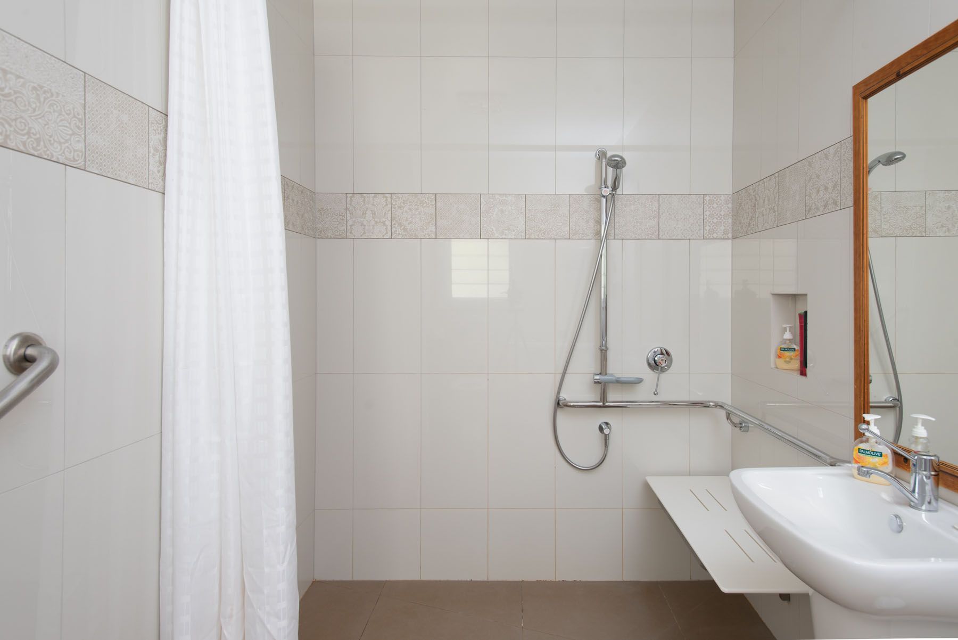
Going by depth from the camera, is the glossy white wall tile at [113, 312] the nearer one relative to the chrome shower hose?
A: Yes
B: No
A: Yes
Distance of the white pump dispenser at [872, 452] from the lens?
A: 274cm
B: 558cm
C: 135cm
C: 135cm
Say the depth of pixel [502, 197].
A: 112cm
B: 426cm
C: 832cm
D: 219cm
D: 219cm
